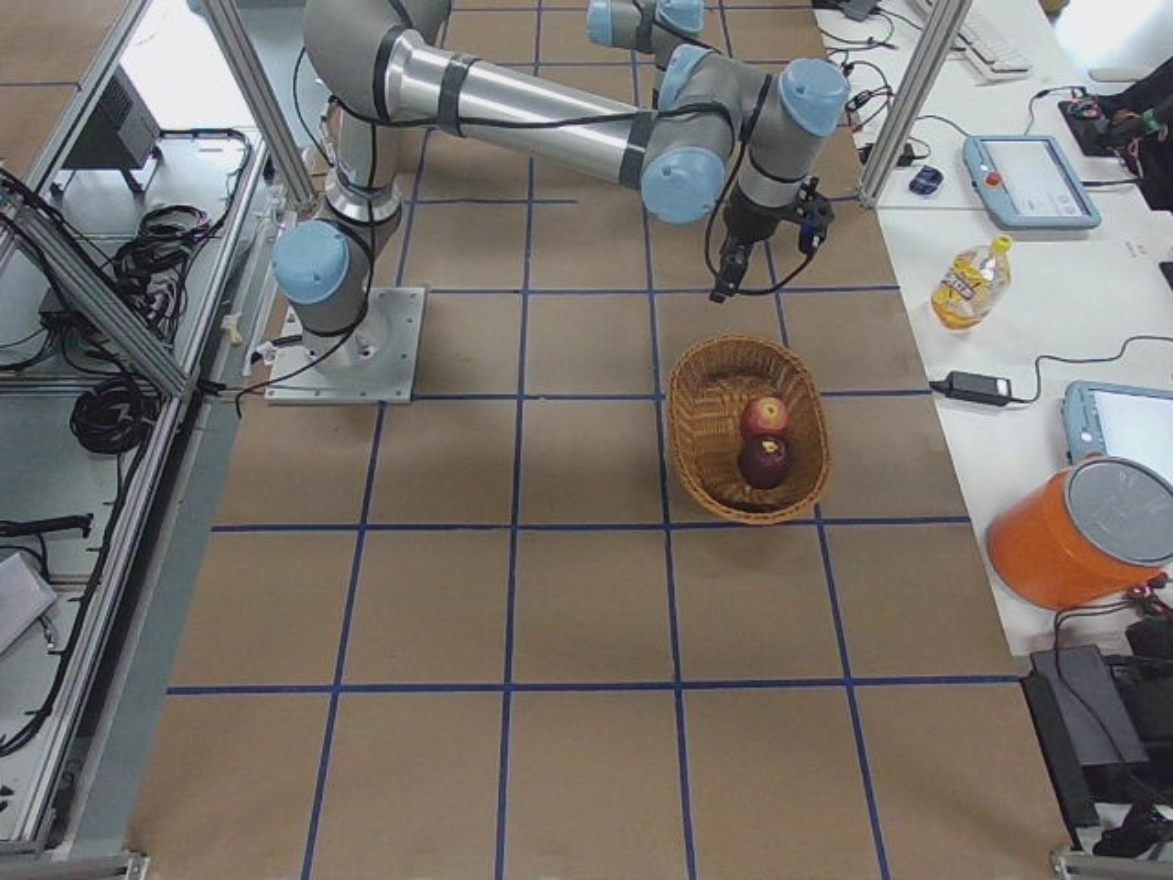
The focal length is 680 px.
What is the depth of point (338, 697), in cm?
94.1
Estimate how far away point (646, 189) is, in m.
0.69
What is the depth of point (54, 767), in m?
1.50
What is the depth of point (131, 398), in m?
1.92
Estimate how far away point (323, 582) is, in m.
1.02
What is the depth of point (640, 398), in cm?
118.1
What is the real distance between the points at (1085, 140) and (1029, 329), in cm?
63.2
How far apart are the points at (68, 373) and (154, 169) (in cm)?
84.2
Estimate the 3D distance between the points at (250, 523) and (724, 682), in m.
0.76
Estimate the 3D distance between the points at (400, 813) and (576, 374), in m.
0.71
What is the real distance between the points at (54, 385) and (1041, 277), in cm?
257.0
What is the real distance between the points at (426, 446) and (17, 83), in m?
1.42
